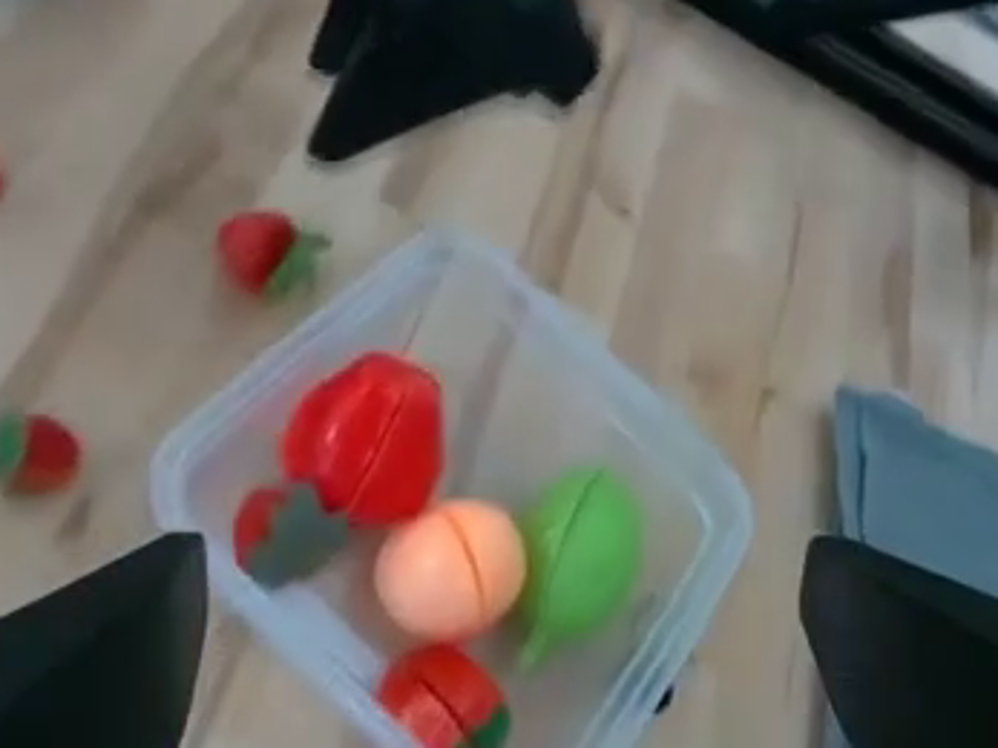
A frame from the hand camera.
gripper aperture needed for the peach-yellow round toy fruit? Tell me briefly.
52 mm, roughly.

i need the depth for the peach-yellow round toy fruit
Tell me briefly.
The depth is 310 mm.

